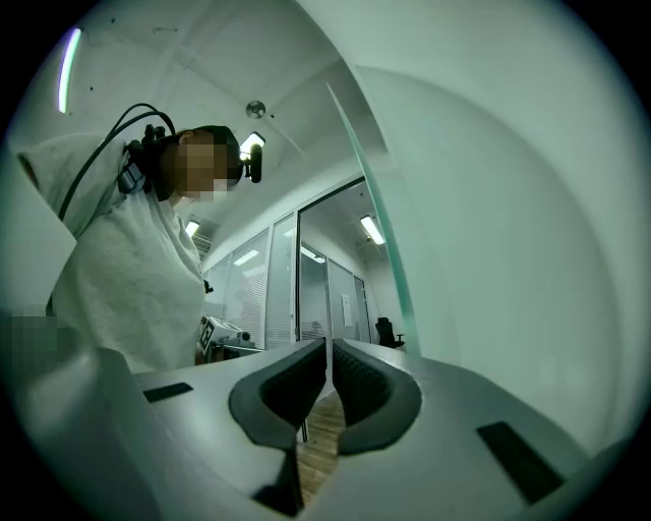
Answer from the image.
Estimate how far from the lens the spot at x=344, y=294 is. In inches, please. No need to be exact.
124

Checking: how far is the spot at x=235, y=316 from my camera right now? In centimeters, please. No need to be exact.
184

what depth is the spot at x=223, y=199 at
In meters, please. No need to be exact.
2.98

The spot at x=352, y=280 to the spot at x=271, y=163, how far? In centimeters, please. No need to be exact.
305

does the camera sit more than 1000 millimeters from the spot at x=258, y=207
Yes.

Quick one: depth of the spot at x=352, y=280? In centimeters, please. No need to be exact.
371

